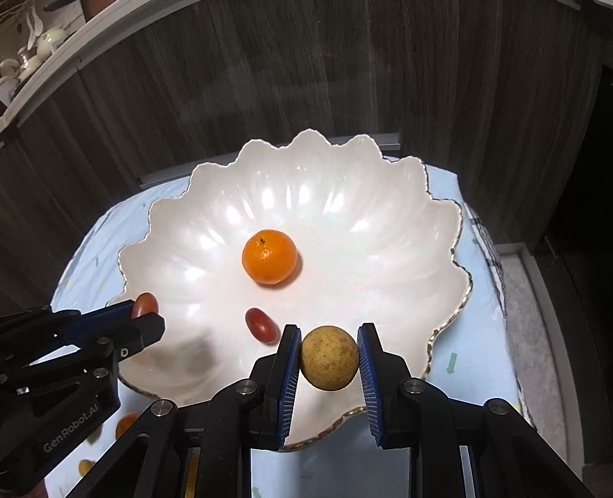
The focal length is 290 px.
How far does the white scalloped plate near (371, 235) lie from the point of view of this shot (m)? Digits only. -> 0.249
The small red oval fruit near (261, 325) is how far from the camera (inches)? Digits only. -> 8.0
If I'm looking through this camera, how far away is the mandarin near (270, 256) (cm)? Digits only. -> 22.4
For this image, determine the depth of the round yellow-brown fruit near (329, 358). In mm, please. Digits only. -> 99
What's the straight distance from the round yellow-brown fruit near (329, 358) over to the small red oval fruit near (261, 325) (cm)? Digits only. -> 11.4
